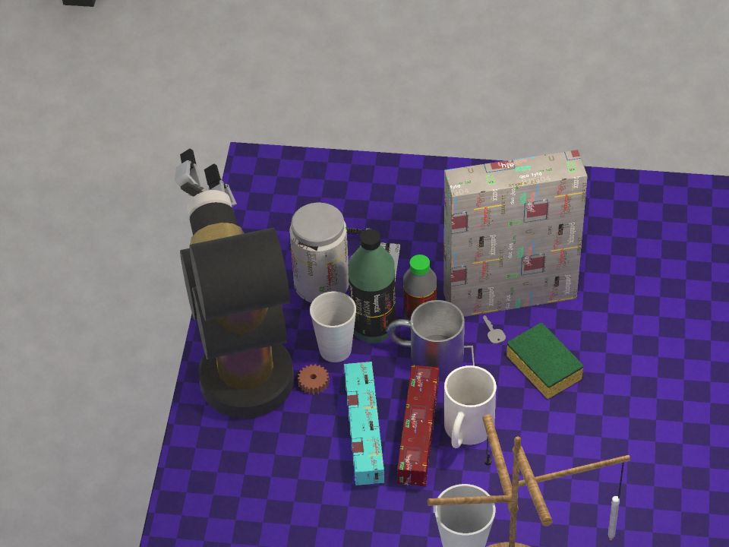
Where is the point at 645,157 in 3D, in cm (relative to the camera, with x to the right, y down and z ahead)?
(61.5, -25.3, 435.6)

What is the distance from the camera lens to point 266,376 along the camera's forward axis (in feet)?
9.70

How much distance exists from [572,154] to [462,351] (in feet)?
1.12

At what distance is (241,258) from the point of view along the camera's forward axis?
2.67 metres

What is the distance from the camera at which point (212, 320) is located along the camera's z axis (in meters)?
2.82

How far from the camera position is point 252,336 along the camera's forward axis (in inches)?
111.97

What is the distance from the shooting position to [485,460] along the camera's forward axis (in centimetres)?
276.6

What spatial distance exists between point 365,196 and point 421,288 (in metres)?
0.30

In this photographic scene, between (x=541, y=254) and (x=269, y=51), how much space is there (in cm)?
175.1

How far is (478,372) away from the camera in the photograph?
289.9 centimetres

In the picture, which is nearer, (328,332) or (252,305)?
(252,305)

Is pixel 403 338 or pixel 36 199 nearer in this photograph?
pixel 403 338

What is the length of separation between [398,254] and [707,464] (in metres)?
0.60

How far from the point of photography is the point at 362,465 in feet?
9.38

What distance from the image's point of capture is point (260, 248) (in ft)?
8.80

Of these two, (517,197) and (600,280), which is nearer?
(517,197)

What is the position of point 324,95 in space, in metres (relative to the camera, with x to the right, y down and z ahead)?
(-0.090, -0.403, 4.507)
